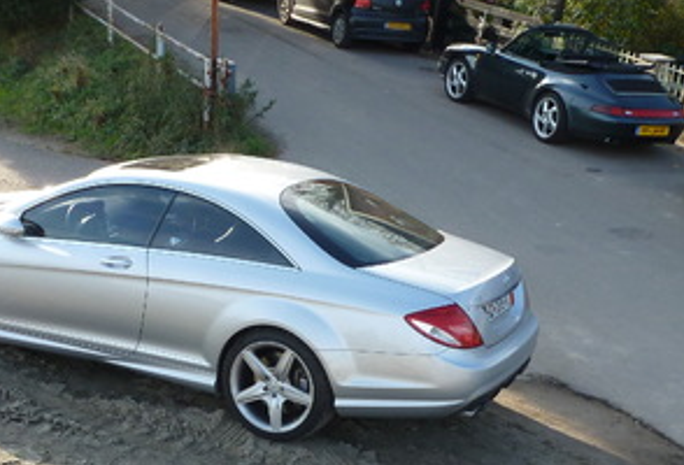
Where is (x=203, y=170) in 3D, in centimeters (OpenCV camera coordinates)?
(-90, -40, 781)

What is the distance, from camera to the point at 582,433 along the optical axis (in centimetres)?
793

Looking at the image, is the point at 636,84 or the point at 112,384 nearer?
the point at 112,384

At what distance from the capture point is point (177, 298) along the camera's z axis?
719cm

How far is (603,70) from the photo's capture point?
1658 centimetres

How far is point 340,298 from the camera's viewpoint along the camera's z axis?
6.80m

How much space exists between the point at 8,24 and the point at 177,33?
338 centimetres

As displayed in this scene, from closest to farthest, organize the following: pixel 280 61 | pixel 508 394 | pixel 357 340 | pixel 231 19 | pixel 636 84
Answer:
pixel 357 340 < pixel 508 394 < pixel 636 84 < pixel 280 61 < pixel 231 19

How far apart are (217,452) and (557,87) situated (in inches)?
415

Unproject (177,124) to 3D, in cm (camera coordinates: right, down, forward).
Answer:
(-204, -133, 1499)

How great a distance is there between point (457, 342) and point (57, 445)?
2.37m

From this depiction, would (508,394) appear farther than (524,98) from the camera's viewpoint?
No

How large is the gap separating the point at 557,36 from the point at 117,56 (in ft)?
20.7

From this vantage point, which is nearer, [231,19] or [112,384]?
[112,384]

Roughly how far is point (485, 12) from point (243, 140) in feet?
33.0

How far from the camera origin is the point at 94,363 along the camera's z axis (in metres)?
8.01

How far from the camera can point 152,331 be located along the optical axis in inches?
287

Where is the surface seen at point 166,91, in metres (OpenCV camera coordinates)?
(-2.25, -1.79, 15.49)

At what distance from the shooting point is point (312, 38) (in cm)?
2356

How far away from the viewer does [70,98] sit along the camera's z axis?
16559 millimetres

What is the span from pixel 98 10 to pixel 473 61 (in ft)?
28.3

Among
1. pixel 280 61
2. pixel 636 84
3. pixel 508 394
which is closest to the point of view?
pixel 508 394

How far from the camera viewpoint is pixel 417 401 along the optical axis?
6749 millimetres
